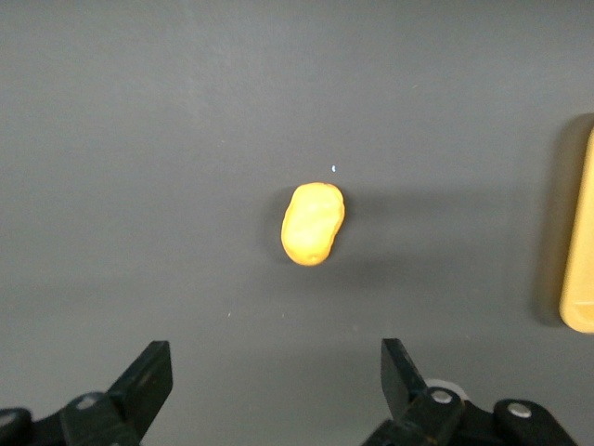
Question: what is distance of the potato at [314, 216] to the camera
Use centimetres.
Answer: 36.4

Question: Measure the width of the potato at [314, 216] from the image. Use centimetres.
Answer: 5.7

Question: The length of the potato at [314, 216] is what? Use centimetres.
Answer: 8.8

